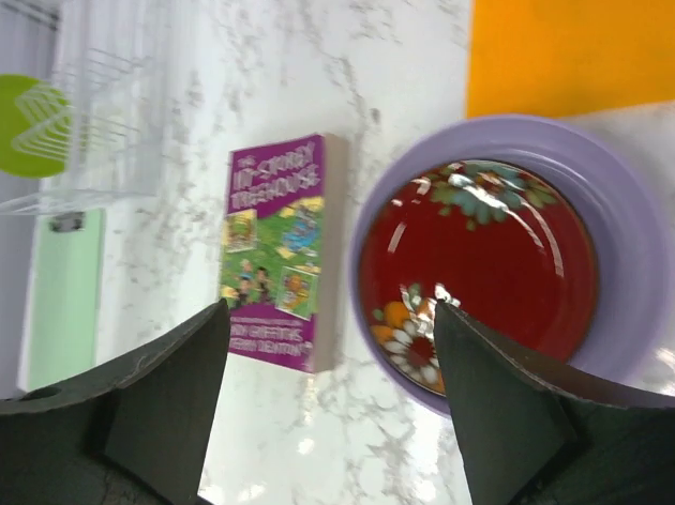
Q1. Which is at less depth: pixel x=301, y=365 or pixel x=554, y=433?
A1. pixel x=554, y=433

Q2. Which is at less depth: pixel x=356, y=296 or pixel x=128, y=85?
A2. pixel x=356, y=296

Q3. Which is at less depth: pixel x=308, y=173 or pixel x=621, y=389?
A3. pixel x=621, y=389

